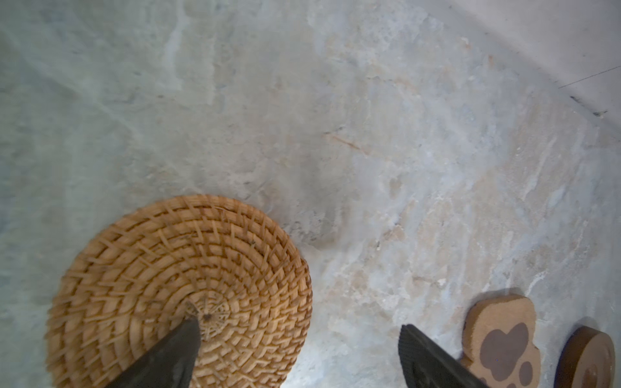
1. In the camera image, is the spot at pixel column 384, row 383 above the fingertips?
No
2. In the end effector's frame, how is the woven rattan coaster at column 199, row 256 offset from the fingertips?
Left 44 mm, up 26 mm and forward 16 mm
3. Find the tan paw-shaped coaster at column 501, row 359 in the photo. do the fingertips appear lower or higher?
Higher
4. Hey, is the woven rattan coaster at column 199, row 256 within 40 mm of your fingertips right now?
No
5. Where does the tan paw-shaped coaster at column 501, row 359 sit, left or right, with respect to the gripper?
Right
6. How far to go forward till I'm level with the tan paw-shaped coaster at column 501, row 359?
About 46 mm
